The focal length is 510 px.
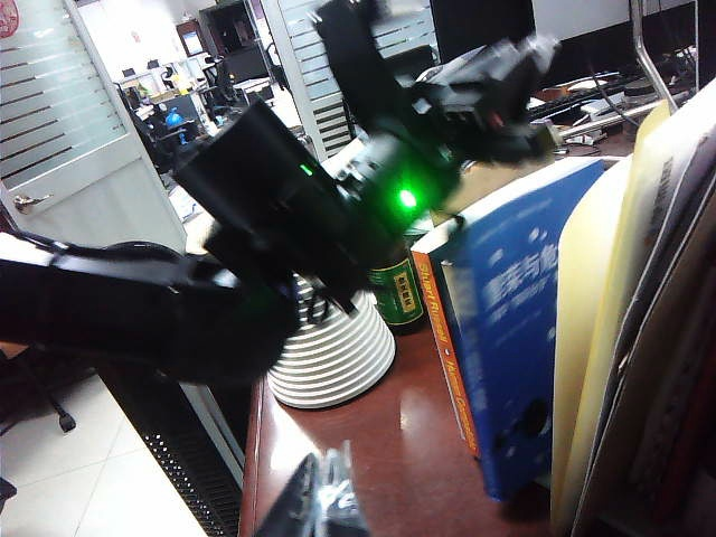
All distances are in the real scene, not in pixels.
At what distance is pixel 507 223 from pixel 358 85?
0.145 metres

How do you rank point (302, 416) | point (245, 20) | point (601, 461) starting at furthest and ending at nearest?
point (245, 20)
point (302, 416)
point (601, 461)

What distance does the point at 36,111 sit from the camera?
2.277 meters

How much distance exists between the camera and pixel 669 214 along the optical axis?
0.188 meters

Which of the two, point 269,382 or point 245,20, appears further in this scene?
point 245,20

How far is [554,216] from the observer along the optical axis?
369 mm

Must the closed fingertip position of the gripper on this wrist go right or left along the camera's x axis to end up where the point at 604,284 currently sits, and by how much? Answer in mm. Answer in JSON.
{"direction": "right", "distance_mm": 115}

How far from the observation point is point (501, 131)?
0.262m

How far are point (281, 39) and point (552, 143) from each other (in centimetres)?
266.8

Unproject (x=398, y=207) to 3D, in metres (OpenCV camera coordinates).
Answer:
(0.018, -0.032, 0.273)

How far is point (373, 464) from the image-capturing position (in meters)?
0.502

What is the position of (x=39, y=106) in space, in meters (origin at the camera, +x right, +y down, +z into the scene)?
(-1.467, -0.724, 2.306)

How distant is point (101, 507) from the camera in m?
1.611

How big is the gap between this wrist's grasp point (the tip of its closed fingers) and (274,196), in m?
0.172

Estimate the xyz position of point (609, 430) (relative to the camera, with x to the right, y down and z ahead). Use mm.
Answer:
(131, 87, 274)

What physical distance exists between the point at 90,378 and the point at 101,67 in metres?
1.621

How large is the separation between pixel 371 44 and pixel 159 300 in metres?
0.169

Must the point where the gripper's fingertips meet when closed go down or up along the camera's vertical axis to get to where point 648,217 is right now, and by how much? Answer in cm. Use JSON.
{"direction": "up", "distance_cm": 5.7}

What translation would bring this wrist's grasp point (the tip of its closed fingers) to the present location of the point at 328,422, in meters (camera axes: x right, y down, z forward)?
(-0.032, 0.138, 0.478)

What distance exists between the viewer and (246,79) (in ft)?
16.973

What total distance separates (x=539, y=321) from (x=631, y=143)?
2.737 ft

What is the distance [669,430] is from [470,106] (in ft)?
0.797

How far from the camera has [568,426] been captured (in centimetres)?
30.4

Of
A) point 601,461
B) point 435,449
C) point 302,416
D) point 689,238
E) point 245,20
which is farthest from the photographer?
point 245,20

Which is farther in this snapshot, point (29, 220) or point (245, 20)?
point (245, 20)

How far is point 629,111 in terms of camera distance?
1096 millimetres

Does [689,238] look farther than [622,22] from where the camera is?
No
